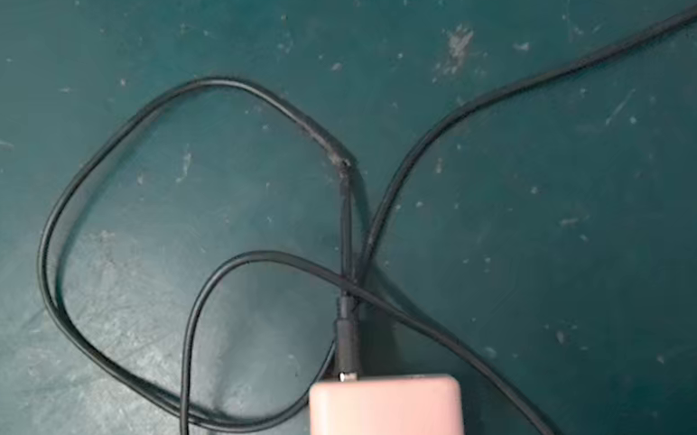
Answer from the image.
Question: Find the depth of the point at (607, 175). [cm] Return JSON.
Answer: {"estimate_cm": 19.4}

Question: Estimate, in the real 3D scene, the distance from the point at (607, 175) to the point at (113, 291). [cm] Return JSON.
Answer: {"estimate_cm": 15.6}

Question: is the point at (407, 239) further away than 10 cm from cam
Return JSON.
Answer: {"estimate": true}

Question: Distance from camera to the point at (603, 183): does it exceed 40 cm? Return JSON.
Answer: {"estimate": false}

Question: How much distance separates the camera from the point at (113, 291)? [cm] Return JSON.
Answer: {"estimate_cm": 19.8}

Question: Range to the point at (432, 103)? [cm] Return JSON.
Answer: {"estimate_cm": 20.1}

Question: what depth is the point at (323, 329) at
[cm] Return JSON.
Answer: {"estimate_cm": 19.1}

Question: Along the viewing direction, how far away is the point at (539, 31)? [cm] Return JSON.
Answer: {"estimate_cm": 20.3}

